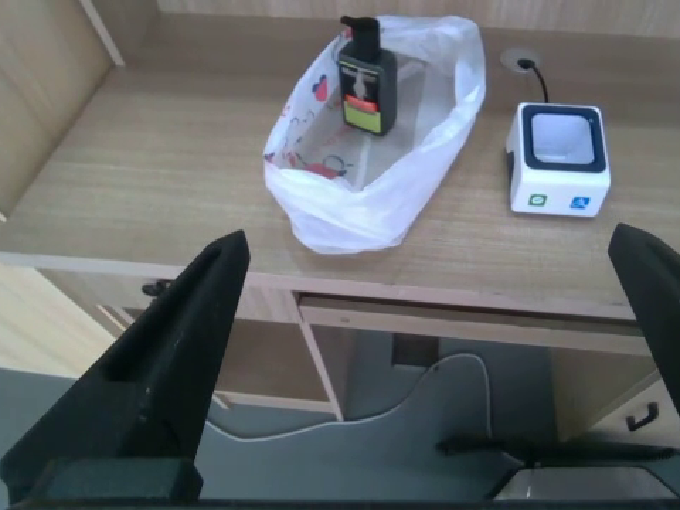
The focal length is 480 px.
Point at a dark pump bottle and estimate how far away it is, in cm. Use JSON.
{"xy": [366, 63], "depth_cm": 52.3}
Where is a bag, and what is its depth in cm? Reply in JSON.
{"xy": [381, 186], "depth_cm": 42.9}
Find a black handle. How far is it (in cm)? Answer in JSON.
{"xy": [633, 425], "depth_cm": 82.5}
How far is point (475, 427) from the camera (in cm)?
110.3
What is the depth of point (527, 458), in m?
1.064
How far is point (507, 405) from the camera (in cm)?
113.0
